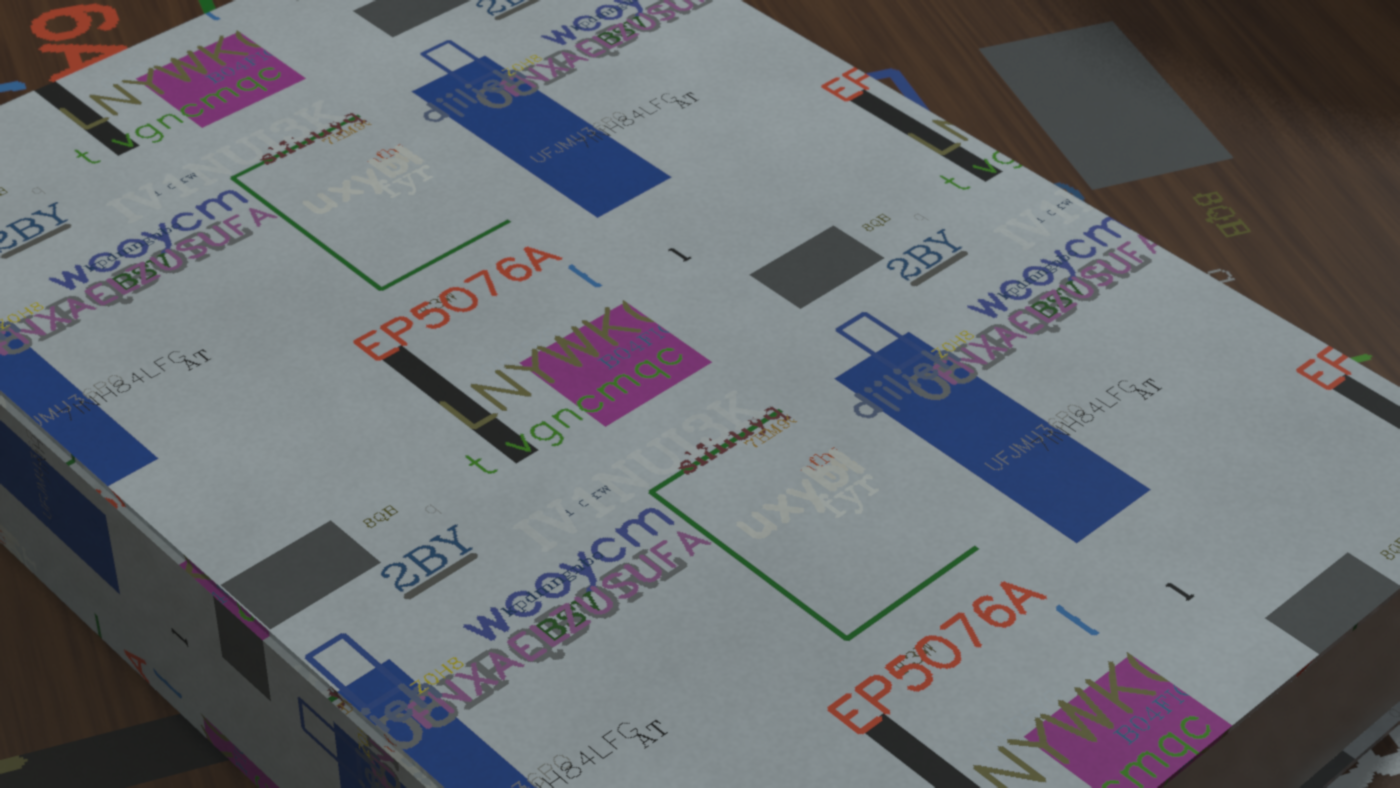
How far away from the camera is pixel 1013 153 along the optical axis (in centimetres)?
44.6

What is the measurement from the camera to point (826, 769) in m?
0.301

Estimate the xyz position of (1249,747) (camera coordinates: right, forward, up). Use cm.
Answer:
(6.6, 32.0, -4.3)

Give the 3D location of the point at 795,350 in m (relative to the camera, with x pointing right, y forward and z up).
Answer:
(0.013, 0.356, 0.006)

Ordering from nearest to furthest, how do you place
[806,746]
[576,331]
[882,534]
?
[806,746] → [882,534] → [576,331]

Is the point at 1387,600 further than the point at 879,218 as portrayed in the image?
No

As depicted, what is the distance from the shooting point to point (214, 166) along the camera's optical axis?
0.384 metres

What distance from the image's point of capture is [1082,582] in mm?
324

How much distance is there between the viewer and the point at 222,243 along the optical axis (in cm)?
37.1

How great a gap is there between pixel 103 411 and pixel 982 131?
17.1cm

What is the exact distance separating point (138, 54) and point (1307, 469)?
187 millimetres

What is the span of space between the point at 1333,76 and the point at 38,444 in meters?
0.239

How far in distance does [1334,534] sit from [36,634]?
0.172m

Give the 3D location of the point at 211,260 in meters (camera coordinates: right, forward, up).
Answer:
(-0.068, 0.368, 0.019)

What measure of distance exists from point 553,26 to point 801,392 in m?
0.093

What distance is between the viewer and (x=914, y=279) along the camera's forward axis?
0.367 metres

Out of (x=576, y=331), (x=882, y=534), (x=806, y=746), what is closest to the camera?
(x=806, y=746)

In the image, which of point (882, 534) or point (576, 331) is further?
point (576, 331)

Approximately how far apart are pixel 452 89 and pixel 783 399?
8.5 centimetres

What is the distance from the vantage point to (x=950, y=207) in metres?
0.380

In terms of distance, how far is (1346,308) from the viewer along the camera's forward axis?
0.416m

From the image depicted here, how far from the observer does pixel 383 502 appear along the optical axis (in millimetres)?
332
